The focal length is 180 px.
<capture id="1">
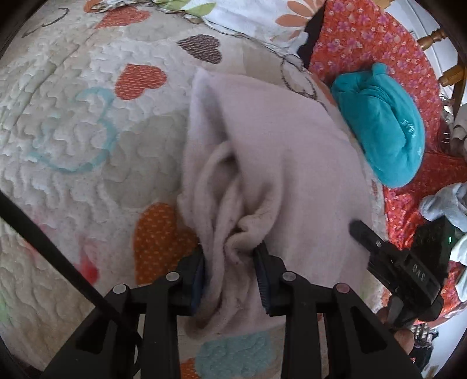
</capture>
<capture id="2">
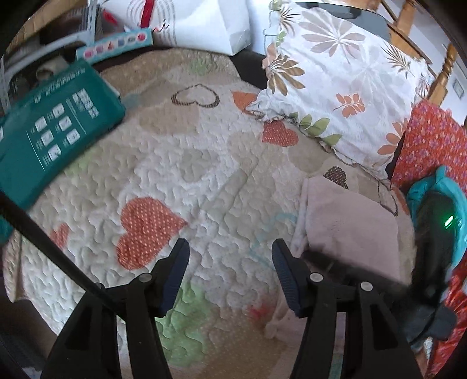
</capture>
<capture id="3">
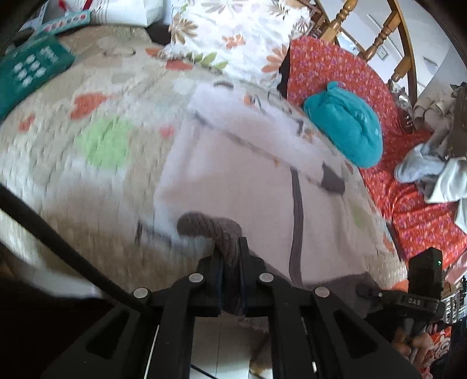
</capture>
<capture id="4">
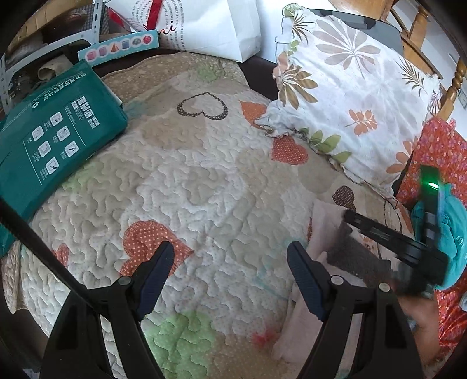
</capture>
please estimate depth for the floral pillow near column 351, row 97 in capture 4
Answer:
Measured from the camera, the floral pillow near column 351, row 97 in capture 4 is 11.2 inches away.
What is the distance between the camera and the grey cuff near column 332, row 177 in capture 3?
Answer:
The estimated depth of the grey cuff near column 332, row 177 in capture 3 from the camera is 16.3 inches.
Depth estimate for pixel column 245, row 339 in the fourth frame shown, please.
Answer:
Relative to the camera, pixel column 245, row 339 in the fourth frame shown sits at a depth of 6.0 inches.
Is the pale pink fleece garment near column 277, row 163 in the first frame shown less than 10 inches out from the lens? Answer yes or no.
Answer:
yes
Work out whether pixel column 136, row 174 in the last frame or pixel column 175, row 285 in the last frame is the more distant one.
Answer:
Depth comparison of pixel column 136, row 174 in the last frame and pixel column 175, row 285 in the last frame: the farther is pixel column 136, row 174 in the last frame.
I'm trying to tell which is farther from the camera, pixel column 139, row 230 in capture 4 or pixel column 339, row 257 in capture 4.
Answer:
Between pixel column 139, row 230 in capture 4 and pixel column 339, row 257 in capture 4, the greater distance from the camera belongs to pixel column 339, row 257 in capture 4.
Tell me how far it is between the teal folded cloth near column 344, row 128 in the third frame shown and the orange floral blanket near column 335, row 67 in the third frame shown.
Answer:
The real-world distance between the teal folded cloth near column 344, row 128 in the third frame shown and the orange floral blanket near column 335, row 67 in the third frame shown is approximately 10.9 inches.
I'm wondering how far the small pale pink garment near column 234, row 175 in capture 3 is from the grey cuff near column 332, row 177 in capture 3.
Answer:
The grey cuff near column 332, row 177 in capture 3 and the small pale pink garment near column 234, row 175 in capture 3 are 12.0 inches apart.
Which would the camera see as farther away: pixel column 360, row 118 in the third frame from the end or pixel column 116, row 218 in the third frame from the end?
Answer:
Of pixel column 360, row 118 in the third frame from the end and pixel column 116, row 218 in the third frame from the end, the one farther from the camera is pixel column 360, row 118 in the third frame from the end.
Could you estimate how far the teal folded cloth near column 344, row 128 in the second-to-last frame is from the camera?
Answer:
The range from the camera to the teal folded cloth near column 344, row 128 in the second-to-last frame is 19.9 inches.
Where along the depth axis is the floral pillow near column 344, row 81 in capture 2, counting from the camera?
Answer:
Relative to the camera, the floral pillow near column 344, row 81 in capture 2 sits at a depth of 11.3 inches.
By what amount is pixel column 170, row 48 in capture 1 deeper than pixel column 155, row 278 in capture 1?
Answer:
From the viewpoint, pixel column 170, row 48 in capture 1 is farther than pixel column 155, row 278 in capture 1 by approximately 2.2 inches.
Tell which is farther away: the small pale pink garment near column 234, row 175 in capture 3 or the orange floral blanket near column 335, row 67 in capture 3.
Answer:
For the small pale pink garment near column 234, row 175 in capture 3 versus the orange floral blanket near column 335, row 67 in capture 3, the deeper object is the orange floral blanket.
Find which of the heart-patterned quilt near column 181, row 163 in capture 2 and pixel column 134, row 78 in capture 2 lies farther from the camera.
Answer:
Measured from the camera, the farther of the heart-patterned quilt near column 181, row 163 in capture 2 and pixel column 134, row 78 in capture 2 is pixel column 134, row 78 in capture 2.
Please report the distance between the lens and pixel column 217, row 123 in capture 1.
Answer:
The depth at pixel column 217, row 123 in capture 1 is 5.8 inches.
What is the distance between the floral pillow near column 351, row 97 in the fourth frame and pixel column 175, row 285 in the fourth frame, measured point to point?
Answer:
The floral pillow near column 351, row 97 in the fourth frame and pixel column 175, row 285 in the fourth frame sit about 18.3 inches from each other.
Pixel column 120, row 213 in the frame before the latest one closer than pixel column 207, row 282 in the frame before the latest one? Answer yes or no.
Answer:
no
